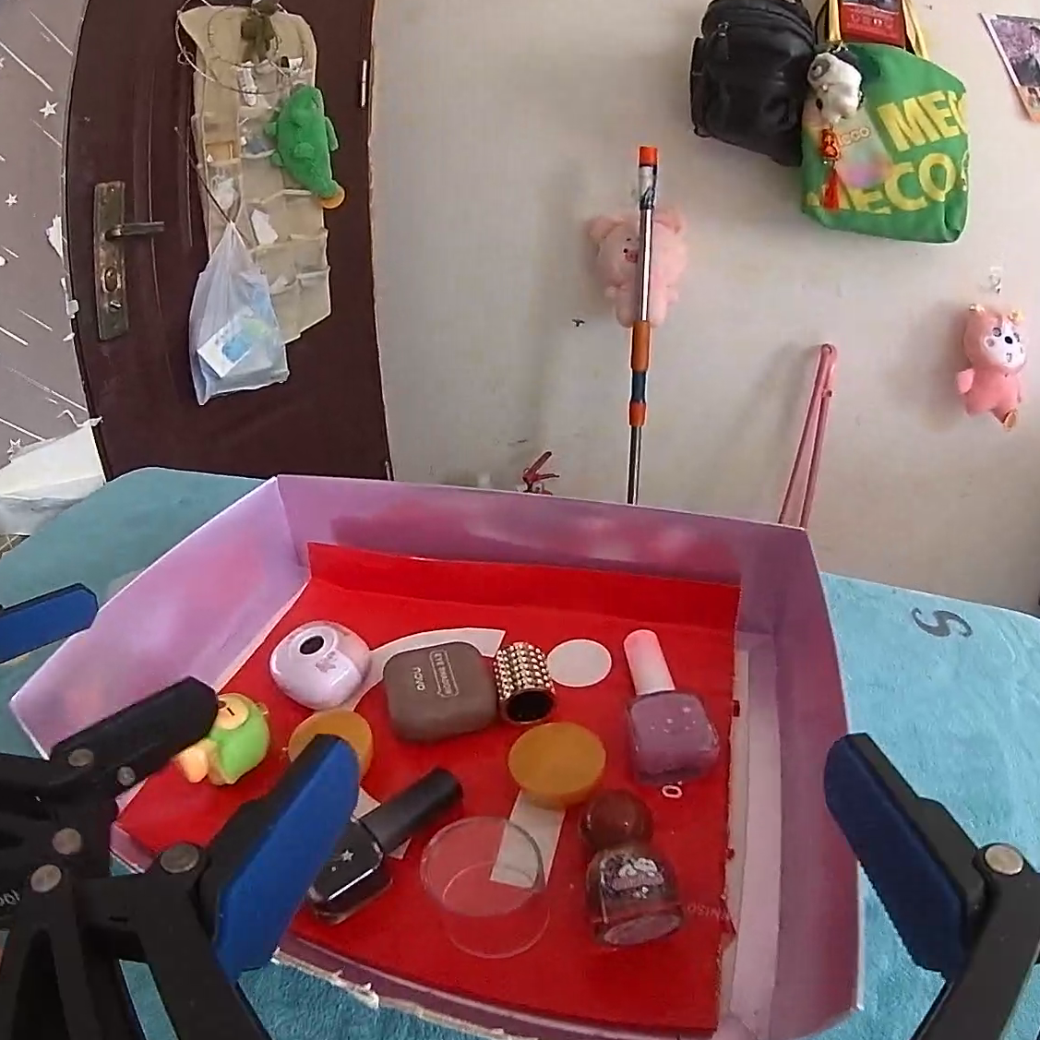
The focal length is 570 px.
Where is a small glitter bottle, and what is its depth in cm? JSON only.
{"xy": [635, 887], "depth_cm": 15.3}
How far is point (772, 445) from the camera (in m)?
1.170
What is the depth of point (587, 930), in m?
0.165
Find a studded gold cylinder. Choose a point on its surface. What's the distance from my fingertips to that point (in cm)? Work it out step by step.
Where the fingertips would meet: pixel (593, 732), depth ≈ 12.9 cm
Studded gold cylinder: pixel (525, 682), depth ≈ 23.5 cm
Ahead = object depth − fingertip depth = 23.5 − 12.9 = 10.6 cm
Right of the fingertips ≈ -2.8 cm
Down from the fingertips ≈ 0.8 cm
Total distance = √(ahead² + right² + down²) = √(10.6² + (-2.8)² + 0.8²) = 11.0 cm
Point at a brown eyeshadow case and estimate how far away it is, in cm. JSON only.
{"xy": [440, 689], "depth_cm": 23.7}
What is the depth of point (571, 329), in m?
1.154
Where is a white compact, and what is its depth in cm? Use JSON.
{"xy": [317, 664], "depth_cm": 23.8}
